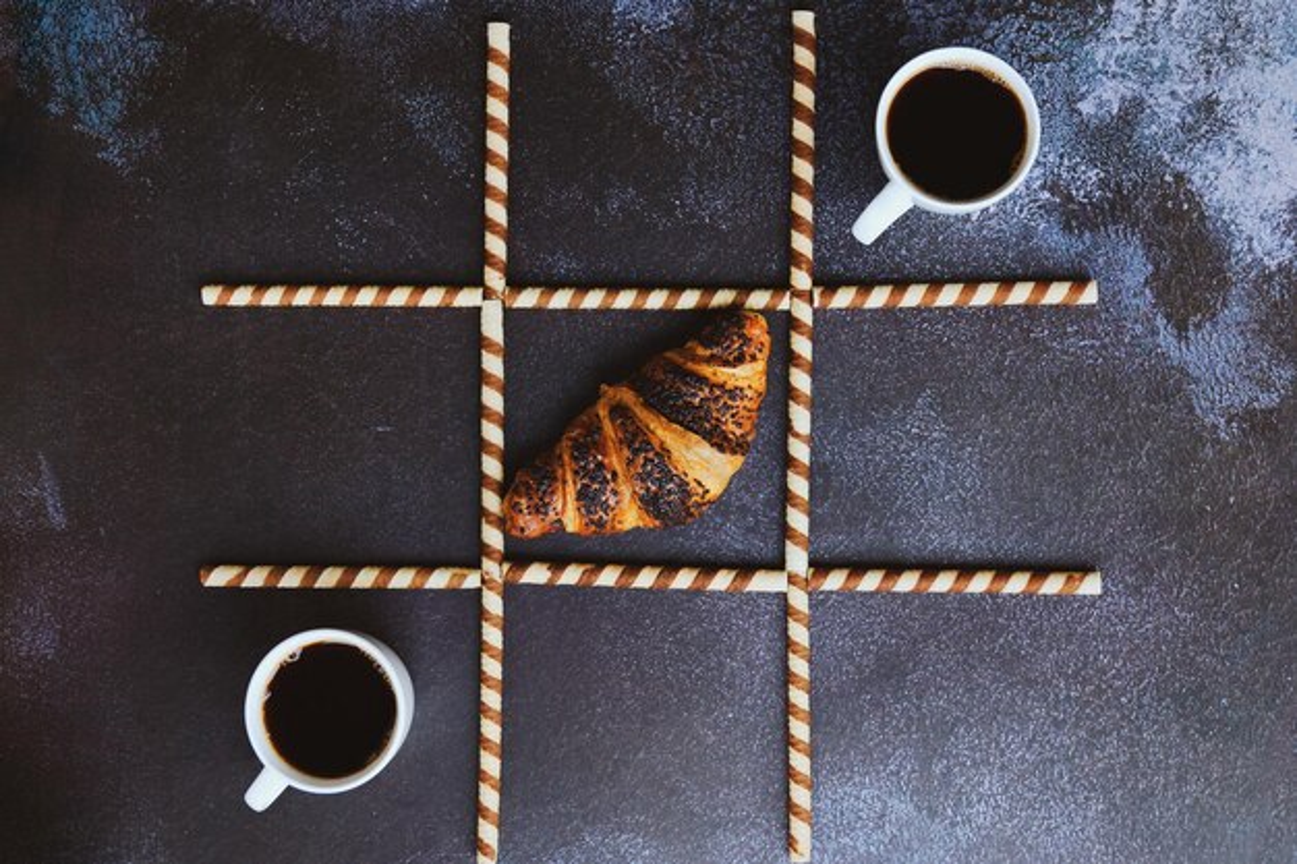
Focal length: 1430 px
How broad is the black coffee at (956, 133)?
1. 20 mm 2. 60 mm 3. 28 mm 4. 41 mm
2.
Work out how long the white coffee cup at (902, 183) is.
1. 46 mm 2. 67 mm 3. 98 mm
3.
What is the longest measurement of the croissant at (651, 440)?
1. 85 mm 2. 137 mm
2.
How far does the white coffee cup at (902, 183) lie from the point of view of this shot?
1. 280 mm 2. 597 mm 3. 131 mm
2.
